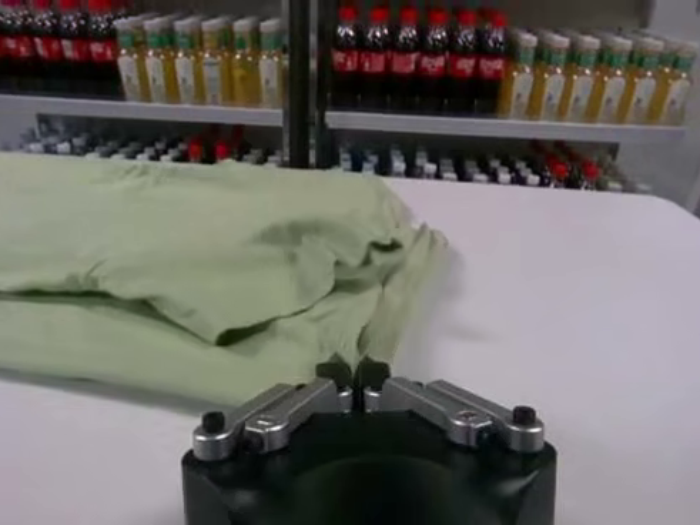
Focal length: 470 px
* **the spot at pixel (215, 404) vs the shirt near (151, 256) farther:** The shirt near (151, 256)
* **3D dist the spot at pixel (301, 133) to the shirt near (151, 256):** 0.872 metres
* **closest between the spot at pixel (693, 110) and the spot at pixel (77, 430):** The spot at pixel (77, 430)
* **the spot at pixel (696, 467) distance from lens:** 0.205 metres
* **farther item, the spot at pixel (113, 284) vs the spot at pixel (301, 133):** The spot at pixel (301, 133)
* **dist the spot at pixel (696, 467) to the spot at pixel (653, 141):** 1.184 metres
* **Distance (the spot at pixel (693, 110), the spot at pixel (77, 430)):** 1.385 metres
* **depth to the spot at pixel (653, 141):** 1.153 metres
